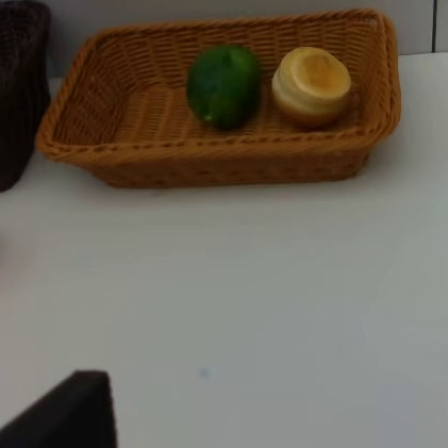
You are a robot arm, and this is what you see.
(1) How far to the left or right of where the gripper is pointing is the tan basket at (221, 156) (inches)? Round it. Digits only. Positive means right.
Solution: -3
(2) i need the depth for the tan basket
Measure in inches. Round it. Digits only.
Solution: 19
